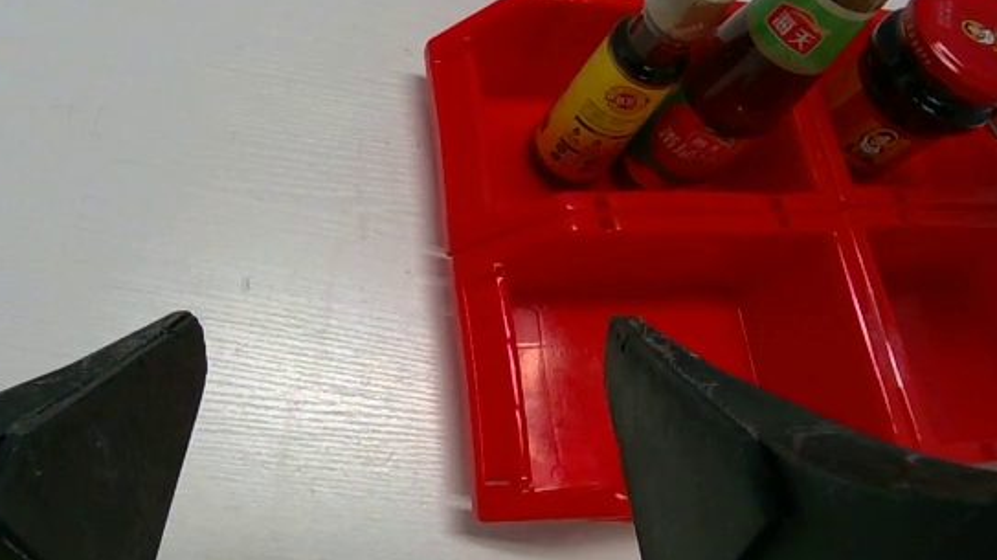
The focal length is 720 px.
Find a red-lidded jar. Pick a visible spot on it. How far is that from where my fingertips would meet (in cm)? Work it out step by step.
Where the fingertips would meet: pixel (400, 330), depth ≈ 14.9 cm
Red-lidded jar: pixel (944, 59), depth ≈ 30.1 cm
Ahead = object depth - fingertip depth = 30.1 - 14.9 = 15.2 cm
Right of the fingertips ≈ 22.4 cm
Down from the fingertips ≈ -9.7 cm
Straight-line distance = √(ahead² + right² + down²) = √(15.2² + 22.4² + (-9.7)²) = 28.8 cm
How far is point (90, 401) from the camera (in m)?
0.100
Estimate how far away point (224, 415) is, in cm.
31.6
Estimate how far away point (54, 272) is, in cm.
32.2
